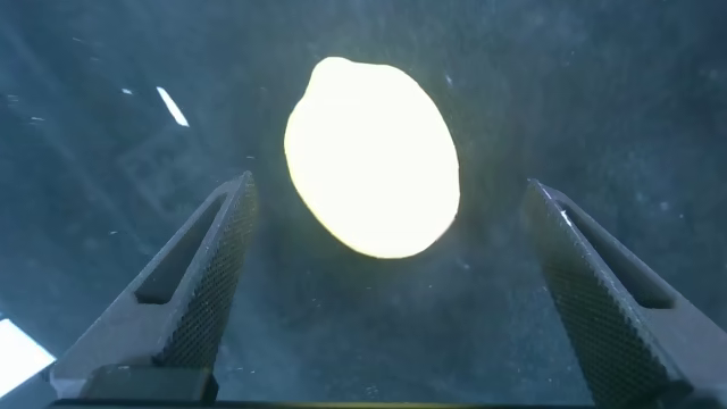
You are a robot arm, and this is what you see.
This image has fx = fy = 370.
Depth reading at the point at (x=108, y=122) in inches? The camera is 7.4 in from the point at (x=108, y=122).
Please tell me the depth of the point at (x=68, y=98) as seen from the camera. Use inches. 7.3 in from the camera.
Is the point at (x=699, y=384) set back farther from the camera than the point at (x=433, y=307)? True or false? false
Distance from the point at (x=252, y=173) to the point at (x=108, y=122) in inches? About 3.1 in, straight-line.
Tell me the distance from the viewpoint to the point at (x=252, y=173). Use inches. I'd estimate 7.6 in.
